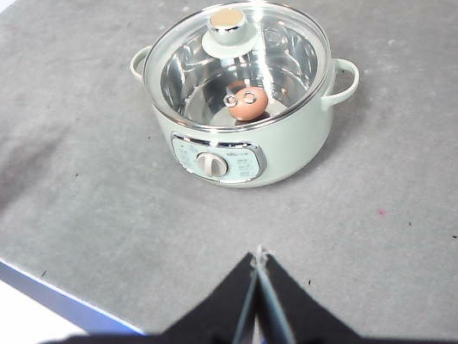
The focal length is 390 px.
how wide the pot near (272,157) is? (in centimeters)
=> Roughly 24.3 centimeters
Work out how far the pot near (272,157) is from the camera's viewpoint. (in centimeters)
=> Roughly 47.3 centimeters
How much distance separates the camera from the egg near (253,101)? (in centimeters)
=> Roughly 52.9 centimeters
